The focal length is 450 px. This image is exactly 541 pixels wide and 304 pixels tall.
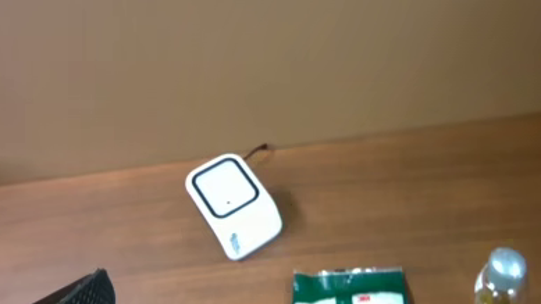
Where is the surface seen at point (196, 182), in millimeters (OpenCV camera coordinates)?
(-99, 42, 648)

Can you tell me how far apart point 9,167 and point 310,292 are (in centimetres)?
60.1

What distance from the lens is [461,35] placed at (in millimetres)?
645

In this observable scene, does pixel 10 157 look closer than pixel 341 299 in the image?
No

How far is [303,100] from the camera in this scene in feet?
2.420

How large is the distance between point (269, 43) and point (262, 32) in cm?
2.0

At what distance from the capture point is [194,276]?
2.079 feet

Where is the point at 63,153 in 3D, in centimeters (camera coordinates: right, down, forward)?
(-35.3, 0.1, 83.0)

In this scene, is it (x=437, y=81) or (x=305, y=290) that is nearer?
(x=305, y=290)

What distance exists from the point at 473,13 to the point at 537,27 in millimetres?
109

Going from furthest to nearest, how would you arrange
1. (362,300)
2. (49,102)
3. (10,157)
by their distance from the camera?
(10,157), (49,102), (362,300)

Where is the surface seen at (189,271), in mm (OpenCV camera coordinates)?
(-107, 163, 643)

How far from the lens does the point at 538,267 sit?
527 millimetres

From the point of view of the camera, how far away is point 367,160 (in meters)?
0.733

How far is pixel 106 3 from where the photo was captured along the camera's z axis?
0.640 meters

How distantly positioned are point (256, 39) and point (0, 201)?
538mm

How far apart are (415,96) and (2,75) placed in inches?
25.15

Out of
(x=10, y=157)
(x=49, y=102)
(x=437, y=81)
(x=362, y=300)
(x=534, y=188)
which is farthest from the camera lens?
(x=10, y=157)

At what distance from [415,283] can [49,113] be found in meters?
0.619

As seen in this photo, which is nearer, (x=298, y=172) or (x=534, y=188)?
(x=534, y=188)

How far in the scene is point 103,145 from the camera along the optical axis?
81.3 cm

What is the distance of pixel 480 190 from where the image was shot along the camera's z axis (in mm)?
635

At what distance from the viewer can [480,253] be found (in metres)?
0.560
